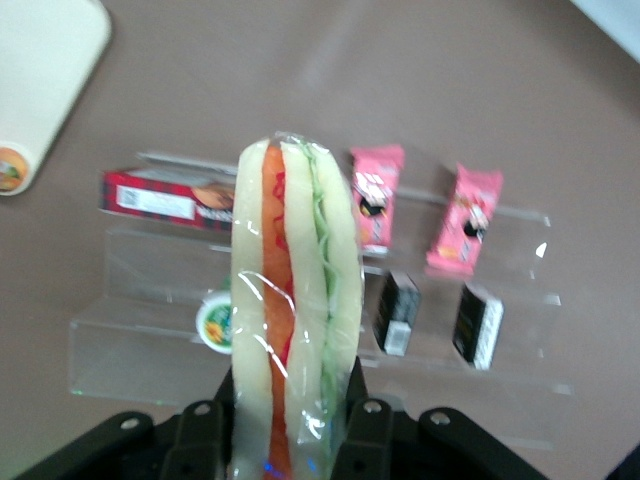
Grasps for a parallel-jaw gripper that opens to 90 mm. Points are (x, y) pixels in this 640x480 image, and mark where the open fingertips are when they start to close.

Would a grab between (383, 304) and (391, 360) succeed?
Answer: No

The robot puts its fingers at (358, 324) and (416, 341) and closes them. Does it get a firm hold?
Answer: Yes

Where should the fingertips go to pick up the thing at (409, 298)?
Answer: [[362, 299], [425, 318]]

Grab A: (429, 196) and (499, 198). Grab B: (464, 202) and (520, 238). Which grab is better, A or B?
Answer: A

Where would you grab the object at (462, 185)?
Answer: [[426, 208], [484, 241]]

